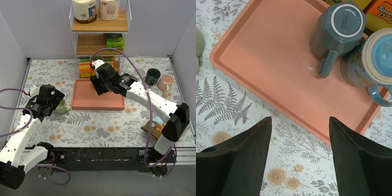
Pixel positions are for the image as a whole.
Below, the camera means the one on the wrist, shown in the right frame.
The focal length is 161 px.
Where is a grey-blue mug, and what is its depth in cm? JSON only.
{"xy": [338, 26], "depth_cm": 22.7}
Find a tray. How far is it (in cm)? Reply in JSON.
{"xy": [272, 57], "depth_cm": 33.3}
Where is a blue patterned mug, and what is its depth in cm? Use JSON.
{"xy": [384, 55], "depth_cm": 23.0}
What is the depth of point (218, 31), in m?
0.34
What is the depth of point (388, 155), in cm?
6.4
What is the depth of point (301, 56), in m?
0.34
